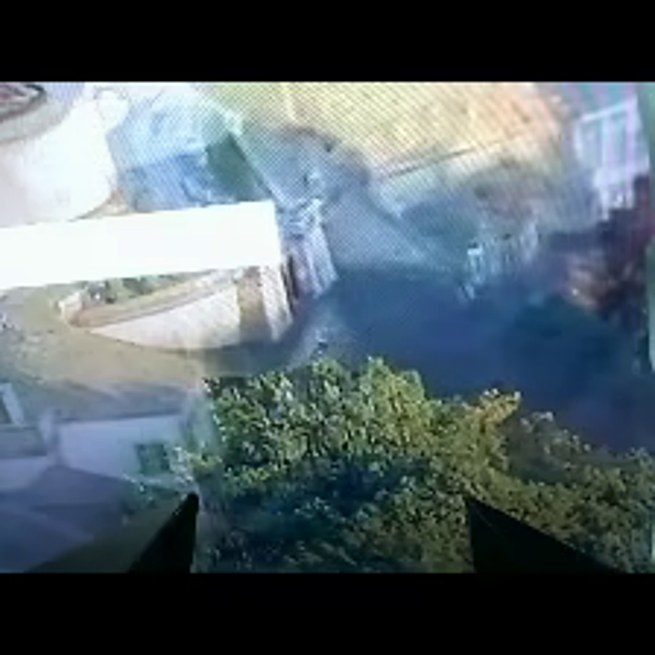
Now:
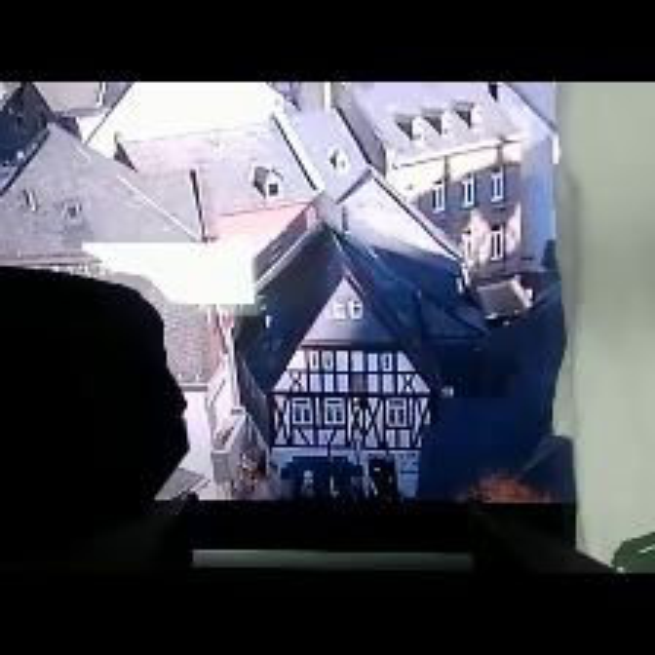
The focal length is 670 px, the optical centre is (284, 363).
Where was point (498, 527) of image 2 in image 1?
on the gripper
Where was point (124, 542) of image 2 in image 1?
on the gripper
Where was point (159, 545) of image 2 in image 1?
on the gripper
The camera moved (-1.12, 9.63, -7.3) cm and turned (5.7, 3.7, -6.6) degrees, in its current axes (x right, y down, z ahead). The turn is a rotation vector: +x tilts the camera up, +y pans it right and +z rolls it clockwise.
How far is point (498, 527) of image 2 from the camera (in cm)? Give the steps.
In image 1: it moves with the camera, so can't triangulate
Depth ≈ 16.9 cm
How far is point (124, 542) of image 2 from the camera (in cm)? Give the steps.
In image 1: it moves with the camera, so can't triangulate
Depth ≈ 15.2 cm
